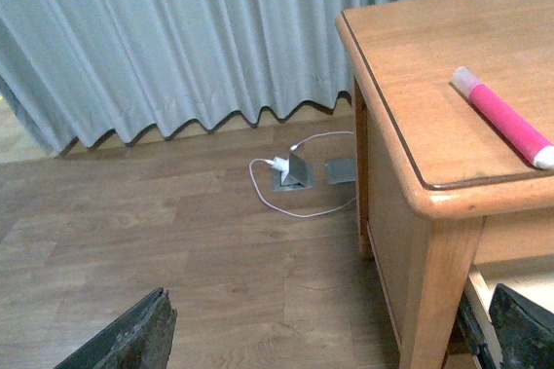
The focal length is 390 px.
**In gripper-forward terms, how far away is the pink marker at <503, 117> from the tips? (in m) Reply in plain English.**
The gripper's remaining advance to be level with the pink marker at <503, 117> is 0.198 m.

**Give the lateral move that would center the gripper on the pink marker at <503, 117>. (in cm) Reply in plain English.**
The lateral move that lines the hand up with the pink marker at <503, 117> is 14.3 cm to the right.

